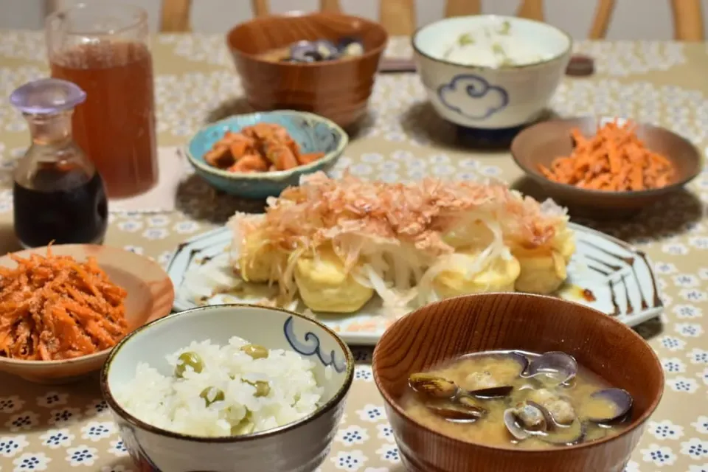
object length the turquoise small bowl near (268, 181) (millimeters): 110
larger physical object the brown ceramic plate near (599, 200) or the glass pitcher near (55, 172): brown ceramic plate
the glass pitcher near (55, 172) / the brown ceramic plate near (599, 200) distance (millimeters): 341
the glass pitcher near (55, 172) est. width (millimeters): 49
the brown ceramic plate near (599, 200) z distance from camera (millimeters): 858
length of the wooden bowl with carrot near (605, 163) (millimeters): 126
